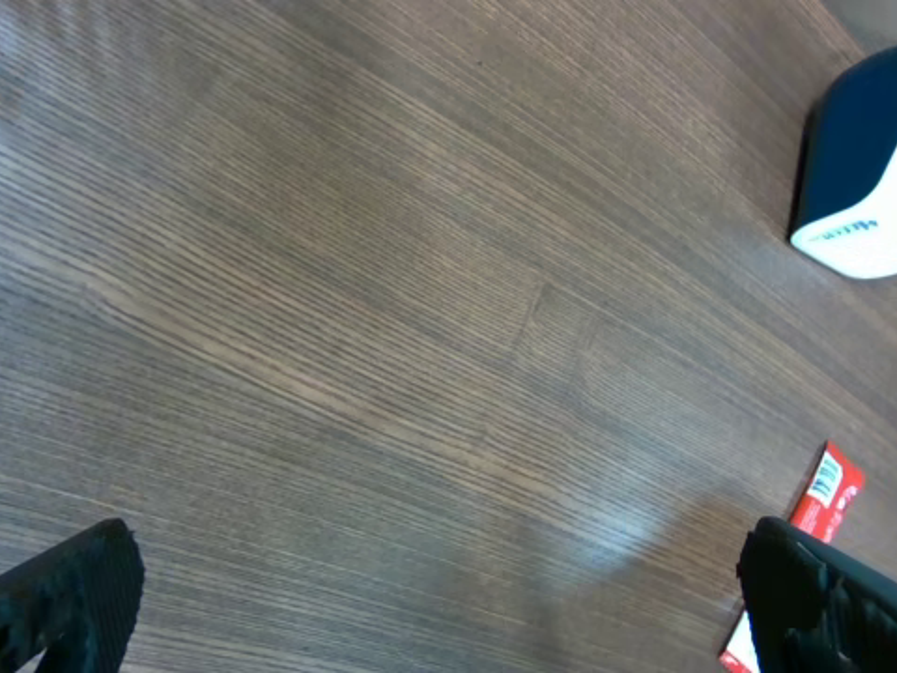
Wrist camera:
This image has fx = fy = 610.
What is the remaining forward travel for the fingers to reach the barcode at pixel (826, 479) in meters?
0.232
Is the gripper currently to the right of the barcode at pixel (826, 479), so that it must move left?
No
